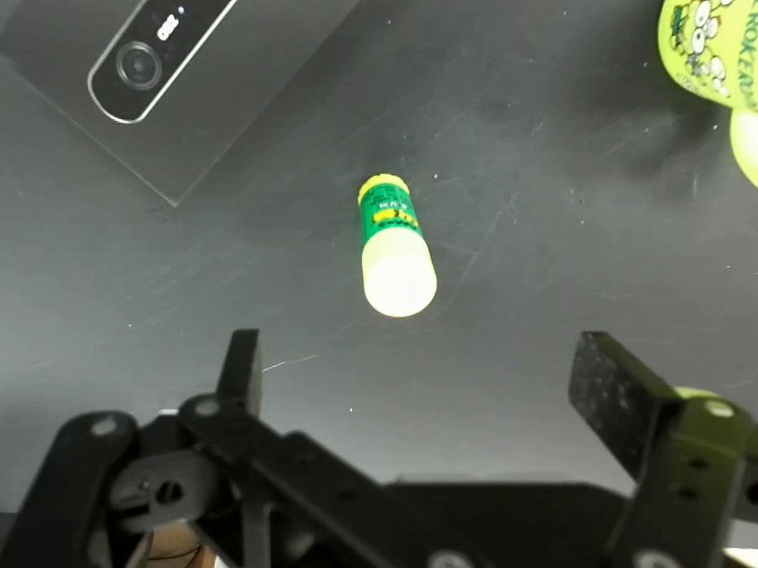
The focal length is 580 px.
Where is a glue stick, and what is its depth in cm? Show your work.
Pixel: (398, 270)
Opposite edges: (363, 248), (426, 243)
Span in the image = sqrt((426 - 363)**2 + (248 - 243)**2) = 63 px
Physical span ~ 2.8 cm
Distance = focal length * physical span / span in the image = 580 * 2.8 / 63 = 25.8 cm
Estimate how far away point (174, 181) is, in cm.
26.9
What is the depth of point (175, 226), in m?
0.363
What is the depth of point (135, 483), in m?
0.109
